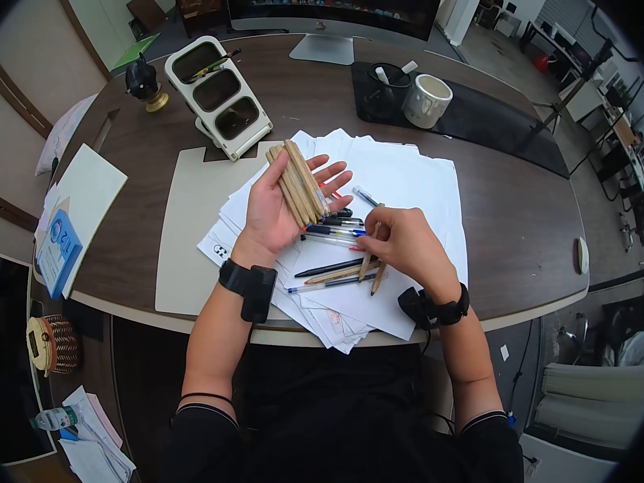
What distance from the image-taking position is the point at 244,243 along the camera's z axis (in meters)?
0.30

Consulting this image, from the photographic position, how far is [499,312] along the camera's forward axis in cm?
39.0

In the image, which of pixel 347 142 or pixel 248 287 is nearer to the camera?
pixel 248 287

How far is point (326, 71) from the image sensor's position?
20.16 inches

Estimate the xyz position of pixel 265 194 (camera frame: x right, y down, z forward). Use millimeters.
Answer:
(-68, -58, 291)

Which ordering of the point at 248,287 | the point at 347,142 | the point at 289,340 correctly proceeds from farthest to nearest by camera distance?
the point at 347,142 → the point at 289,340 → the point at 248,287

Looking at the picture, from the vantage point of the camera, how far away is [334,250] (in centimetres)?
37.7

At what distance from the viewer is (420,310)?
12.21 inches

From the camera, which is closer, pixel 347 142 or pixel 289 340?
pixel 289 340

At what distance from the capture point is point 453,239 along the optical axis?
392 mm

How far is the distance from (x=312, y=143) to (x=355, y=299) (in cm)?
27.7

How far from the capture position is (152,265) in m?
0.35

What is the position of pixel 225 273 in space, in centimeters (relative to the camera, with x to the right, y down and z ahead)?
(-12.4, 4.2, 30.2)

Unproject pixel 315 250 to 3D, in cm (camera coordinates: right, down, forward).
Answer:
(-1.0, 1.3, 37.7)

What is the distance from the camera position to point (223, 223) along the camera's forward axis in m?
0.38

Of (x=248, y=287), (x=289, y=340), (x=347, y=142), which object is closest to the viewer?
(x=248, y=287)

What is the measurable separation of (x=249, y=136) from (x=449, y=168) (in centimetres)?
38.2

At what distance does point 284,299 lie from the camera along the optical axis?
355mm

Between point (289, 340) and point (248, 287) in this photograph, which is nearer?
point (248, 287)

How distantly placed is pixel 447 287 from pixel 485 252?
0.696 feet

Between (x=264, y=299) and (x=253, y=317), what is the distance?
0.093ft

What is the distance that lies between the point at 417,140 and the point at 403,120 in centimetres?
6.2

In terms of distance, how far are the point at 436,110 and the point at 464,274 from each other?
1.057ft
